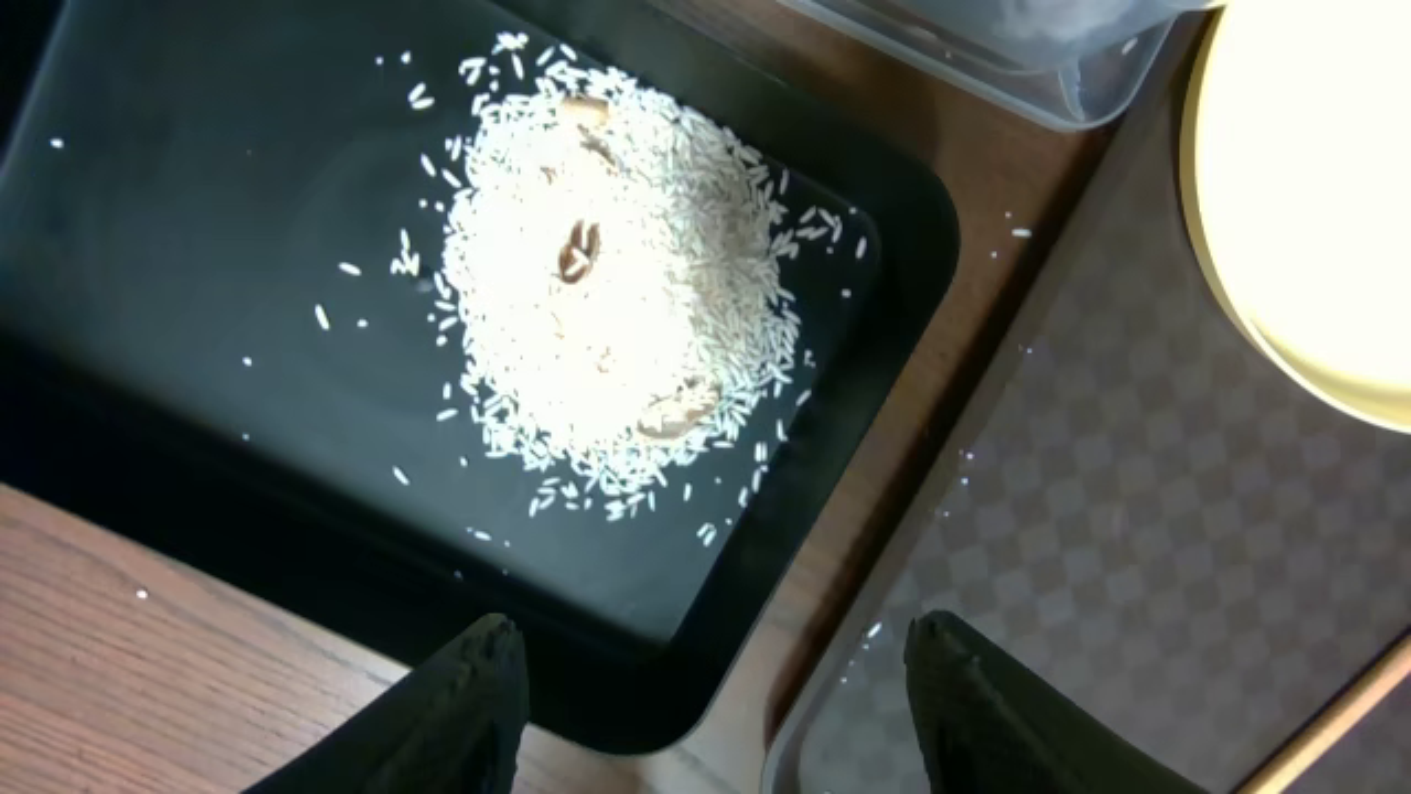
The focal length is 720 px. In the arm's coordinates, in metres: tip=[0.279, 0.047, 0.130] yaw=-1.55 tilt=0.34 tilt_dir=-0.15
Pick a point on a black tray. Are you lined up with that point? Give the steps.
Black tray: at (232, 177)
Spot straight below the gripper: (684, 452)
Error right in the image ≈ -0.136 m
Error up in the image ≈ 0.084 m
Image right, in the arm's axes = (cos(yaw), sin(yaw)) = (cos(-1.55), sin(-1.55)) = (0.021, -1.000)
Image up, in the arm's axes = (-sin(yaw), cos(yaw)) = (1.000, 0.021)
Move = error right · image right + error up · image up = -0.136 · (0.021, -1.000) + 0.084 · (1.000, 0.021) = (0.081, 0.138) m
Goal = tip + move = (0.279, 0.047) + (0.081, 0.138) = (0.360, 0.185) m
Distance to move = √(0.081² + 0.138²) = 0.160 m
Lined up (within 0.02 m)? 0.160 ≥ 0.02, so no
